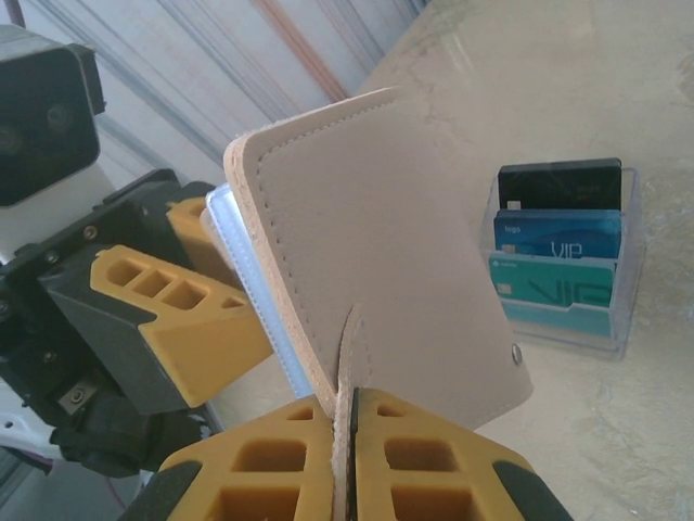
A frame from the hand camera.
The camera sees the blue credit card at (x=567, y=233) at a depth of 30 cm.
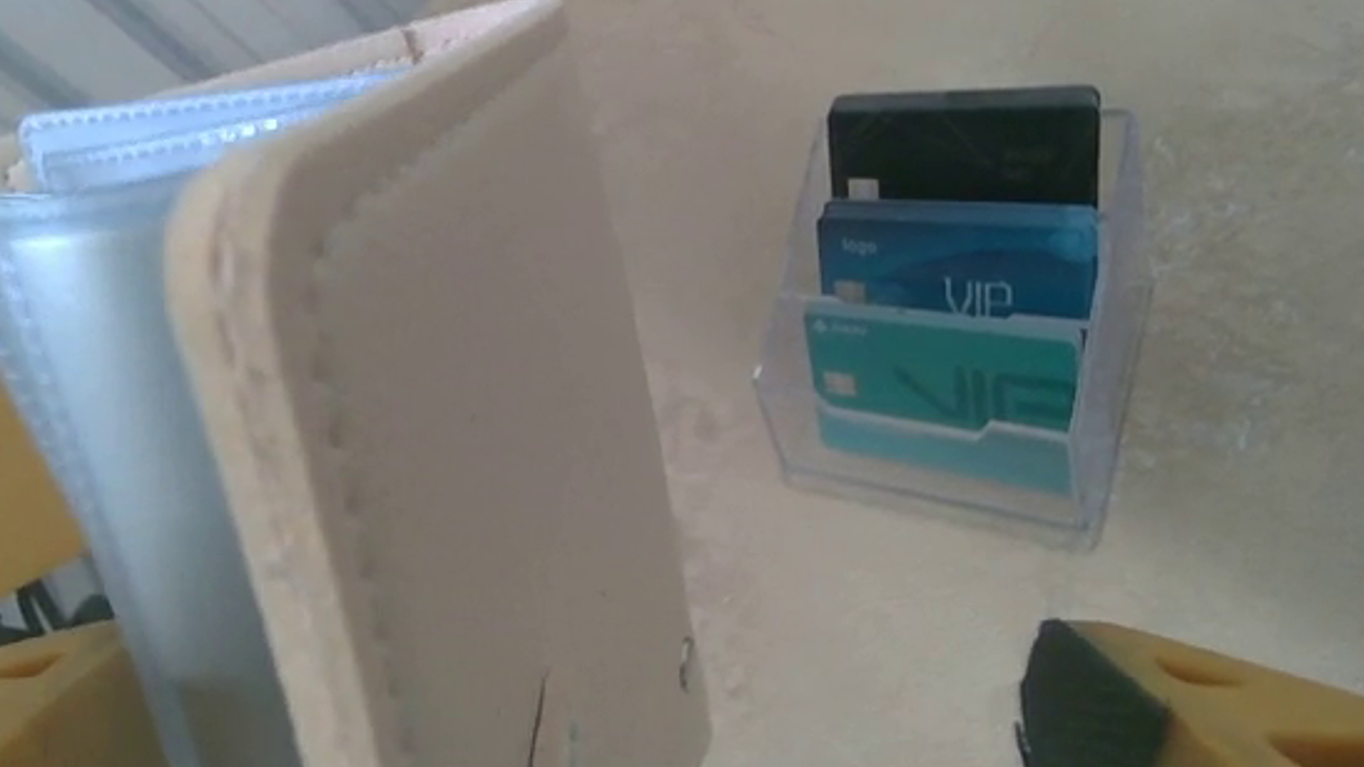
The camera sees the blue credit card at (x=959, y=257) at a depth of 31 cm.
